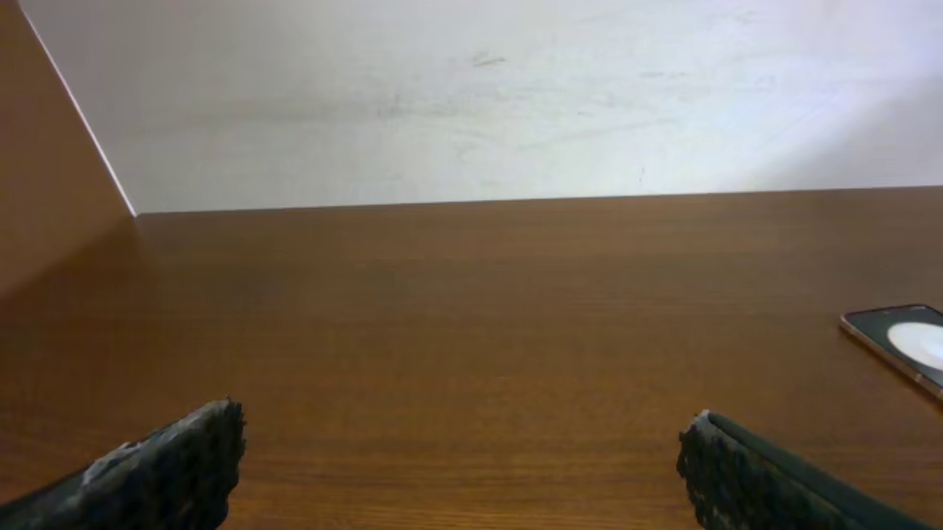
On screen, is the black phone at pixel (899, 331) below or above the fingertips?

Above

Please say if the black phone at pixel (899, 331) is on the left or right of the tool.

Right

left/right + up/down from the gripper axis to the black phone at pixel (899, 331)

Right by 309 mm, down by 121 mm

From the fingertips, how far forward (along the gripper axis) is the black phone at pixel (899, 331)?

217 mm

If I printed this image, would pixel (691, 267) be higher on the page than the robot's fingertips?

Yes

